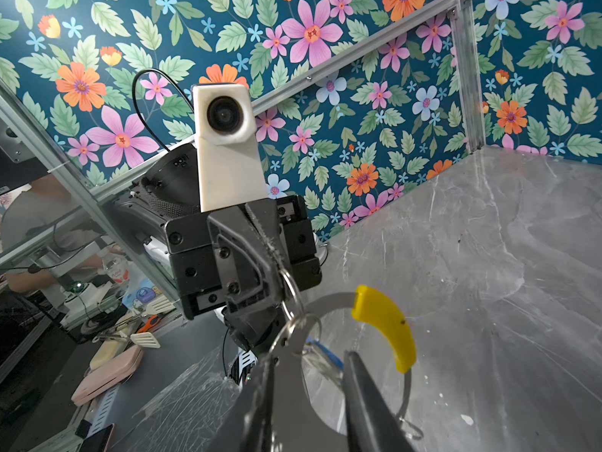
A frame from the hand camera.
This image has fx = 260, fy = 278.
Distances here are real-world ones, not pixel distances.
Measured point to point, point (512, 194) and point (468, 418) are 0.464 metres apart.
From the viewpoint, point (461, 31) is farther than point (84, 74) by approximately 0.114 metres.
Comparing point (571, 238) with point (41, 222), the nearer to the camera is point (571, 238).
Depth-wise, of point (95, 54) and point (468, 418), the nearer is point (468, 418).
